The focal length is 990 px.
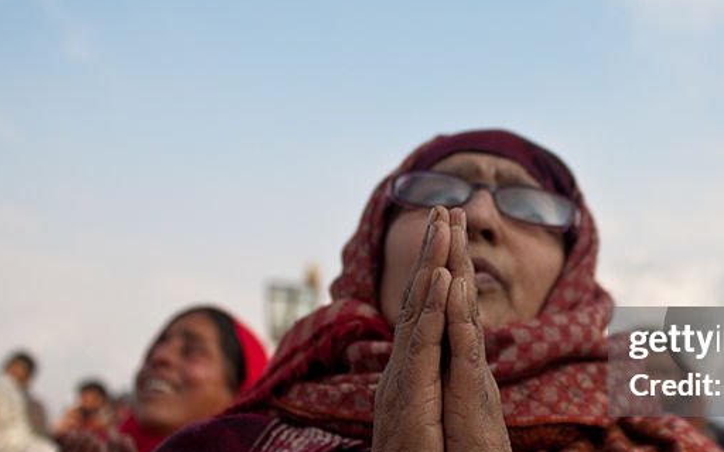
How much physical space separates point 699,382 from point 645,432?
215 millimetres

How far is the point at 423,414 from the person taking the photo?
4.68 feet

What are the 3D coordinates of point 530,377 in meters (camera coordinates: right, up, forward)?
(0.33, -0.30, 1.90)

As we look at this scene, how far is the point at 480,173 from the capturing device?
2.18 meters

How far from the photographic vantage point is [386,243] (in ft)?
7.29

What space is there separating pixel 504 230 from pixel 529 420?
1.45ft

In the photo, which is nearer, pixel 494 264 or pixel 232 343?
pixel 494 264

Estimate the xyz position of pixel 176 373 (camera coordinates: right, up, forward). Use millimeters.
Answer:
(-717, -576, 3959)

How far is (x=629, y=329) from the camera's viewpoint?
2.09 meters

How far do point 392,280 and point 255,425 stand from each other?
1.40 ft

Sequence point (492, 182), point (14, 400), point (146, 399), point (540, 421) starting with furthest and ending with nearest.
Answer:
point (14, 400) → point (146, 399) → point (492, 182) → point (540, 421)

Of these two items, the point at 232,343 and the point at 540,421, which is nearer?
the point at 540,421

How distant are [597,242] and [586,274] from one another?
142 millimetres

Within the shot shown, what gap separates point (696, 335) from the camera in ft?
6.77

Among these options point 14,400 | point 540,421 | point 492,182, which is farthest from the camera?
point 14,400

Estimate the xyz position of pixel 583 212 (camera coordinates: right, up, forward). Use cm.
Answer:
(52, 3, 230)

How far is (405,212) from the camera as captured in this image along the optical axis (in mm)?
2193

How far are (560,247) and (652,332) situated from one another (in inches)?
10.9

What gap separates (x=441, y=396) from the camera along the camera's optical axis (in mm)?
1450

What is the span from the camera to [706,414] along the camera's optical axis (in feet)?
6.52

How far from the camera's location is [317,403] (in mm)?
1908

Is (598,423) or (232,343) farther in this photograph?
(232,343)

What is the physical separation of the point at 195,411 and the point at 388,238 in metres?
1.93
